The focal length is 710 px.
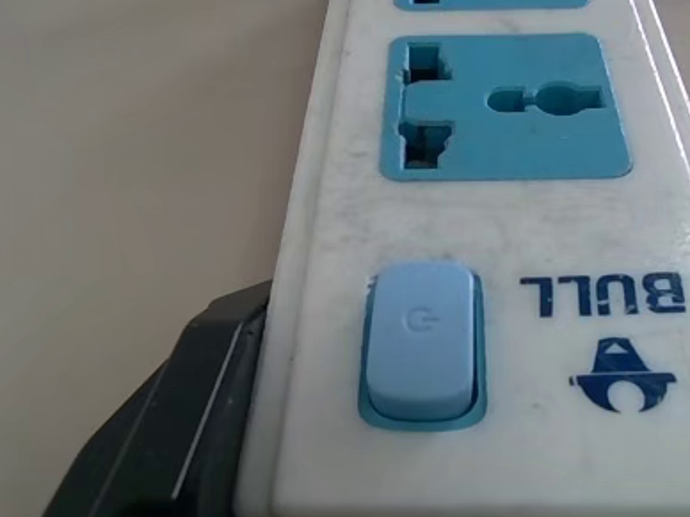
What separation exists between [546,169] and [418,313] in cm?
2.9

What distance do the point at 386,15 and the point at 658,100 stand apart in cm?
4.6

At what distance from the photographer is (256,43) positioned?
0.179 m

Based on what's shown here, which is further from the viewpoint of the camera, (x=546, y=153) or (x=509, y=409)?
(x=546, y=153)

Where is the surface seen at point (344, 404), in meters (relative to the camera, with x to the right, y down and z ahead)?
(0.000, 0.014, 0.070)

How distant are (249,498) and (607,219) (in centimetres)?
5.0

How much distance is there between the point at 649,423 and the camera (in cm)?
6.4

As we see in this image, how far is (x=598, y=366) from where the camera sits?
0.224 ft

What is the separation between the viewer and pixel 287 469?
0.216 ft

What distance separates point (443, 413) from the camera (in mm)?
67

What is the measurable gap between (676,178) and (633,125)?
0.44 inches

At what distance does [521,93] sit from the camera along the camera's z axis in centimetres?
9.9

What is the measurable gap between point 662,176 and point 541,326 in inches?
1.12

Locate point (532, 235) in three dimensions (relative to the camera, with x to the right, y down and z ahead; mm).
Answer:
(22, -3, 80)

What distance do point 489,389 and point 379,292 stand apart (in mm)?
15

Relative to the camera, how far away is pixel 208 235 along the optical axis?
0.452 feet

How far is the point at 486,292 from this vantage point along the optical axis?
7.6cm

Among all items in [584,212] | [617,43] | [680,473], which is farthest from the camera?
[617,43]

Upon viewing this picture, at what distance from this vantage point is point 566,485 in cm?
6.1

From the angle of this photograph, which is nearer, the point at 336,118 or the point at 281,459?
the point at 281,459

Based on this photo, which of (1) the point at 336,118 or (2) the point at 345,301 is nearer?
(2) the point at 345,301

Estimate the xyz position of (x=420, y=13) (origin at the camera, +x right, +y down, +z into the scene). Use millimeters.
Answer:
(13, -40, 114)

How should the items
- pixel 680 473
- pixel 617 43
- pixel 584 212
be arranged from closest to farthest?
pixel 680 473, pixel 584 212, pixel 617 43
